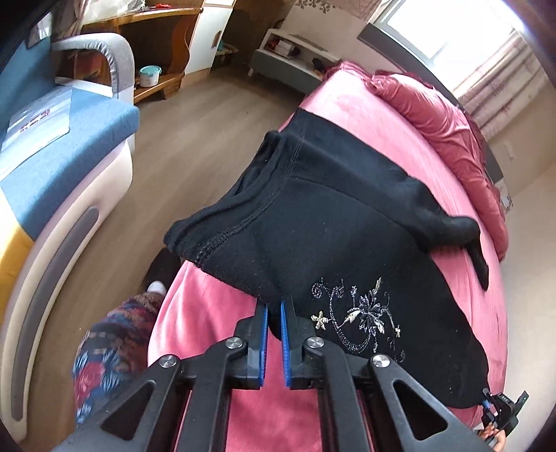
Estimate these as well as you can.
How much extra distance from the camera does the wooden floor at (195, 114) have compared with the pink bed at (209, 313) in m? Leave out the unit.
0.744

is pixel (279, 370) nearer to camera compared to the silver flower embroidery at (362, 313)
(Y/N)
Y

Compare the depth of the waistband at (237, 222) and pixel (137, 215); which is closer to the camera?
waistband at (237, 222)

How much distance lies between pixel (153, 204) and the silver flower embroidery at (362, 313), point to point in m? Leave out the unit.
0.695

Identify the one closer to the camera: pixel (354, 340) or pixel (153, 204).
pixel (354, 340)

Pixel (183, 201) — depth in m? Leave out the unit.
0.682

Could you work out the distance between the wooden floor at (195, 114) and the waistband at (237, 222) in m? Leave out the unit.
1.020

